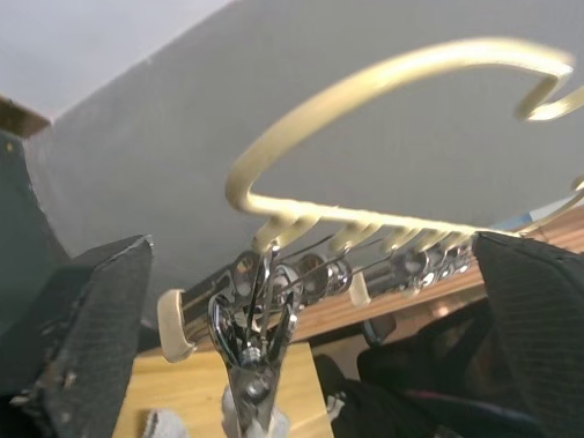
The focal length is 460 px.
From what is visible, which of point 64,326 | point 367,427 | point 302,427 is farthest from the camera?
point 367,427

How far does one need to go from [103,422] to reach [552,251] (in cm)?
8.4

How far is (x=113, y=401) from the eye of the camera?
0.261ft

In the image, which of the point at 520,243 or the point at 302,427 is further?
the point at 302,427

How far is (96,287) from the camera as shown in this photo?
0.235ft

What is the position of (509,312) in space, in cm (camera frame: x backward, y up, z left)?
(-9.2, -1.9, -4.3)

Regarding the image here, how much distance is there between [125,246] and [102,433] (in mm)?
35

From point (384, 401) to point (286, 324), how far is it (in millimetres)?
903

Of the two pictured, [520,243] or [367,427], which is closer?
[520,243]

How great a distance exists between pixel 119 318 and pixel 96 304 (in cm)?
1.2

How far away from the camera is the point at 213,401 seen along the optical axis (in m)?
0.40

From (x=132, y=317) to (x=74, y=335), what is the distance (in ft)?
0.09

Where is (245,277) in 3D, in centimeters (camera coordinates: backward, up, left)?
(-11.0, -1.4, 1.1)

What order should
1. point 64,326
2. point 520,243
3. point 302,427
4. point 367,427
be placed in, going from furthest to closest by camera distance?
point 367,427 > point 302,427 > point 520,243 > point 64,326

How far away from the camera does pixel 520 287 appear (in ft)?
0.29

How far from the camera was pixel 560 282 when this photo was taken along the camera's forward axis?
75 mm

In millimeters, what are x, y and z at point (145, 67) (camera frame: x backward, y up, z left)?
(-969, 331, 321)

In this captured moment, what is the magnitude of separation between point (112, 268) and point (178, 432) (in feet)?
1.05

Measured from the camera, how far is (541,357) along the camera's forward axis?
8.1 cm

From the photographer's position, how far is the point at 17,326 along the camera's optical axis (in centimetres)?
6.4

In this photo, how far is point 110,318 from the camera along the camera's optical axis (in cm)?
7.8

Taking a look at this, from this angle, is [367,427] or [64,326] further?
[367,427]

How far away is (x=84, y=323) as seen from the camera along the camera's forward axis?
0.07 meters
